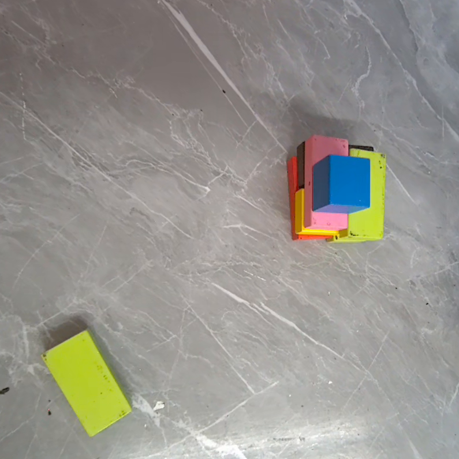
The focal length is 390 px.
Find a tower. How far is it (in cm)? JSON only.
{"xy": [337, 191], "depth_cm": 24.5}
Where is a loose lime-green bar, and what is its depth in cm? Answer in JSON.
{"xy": [86, 382], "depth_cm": 25.5}
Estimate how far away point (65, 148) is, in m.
0.263
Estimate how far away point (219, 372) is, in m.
0.297
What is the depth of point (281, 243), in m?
0.312
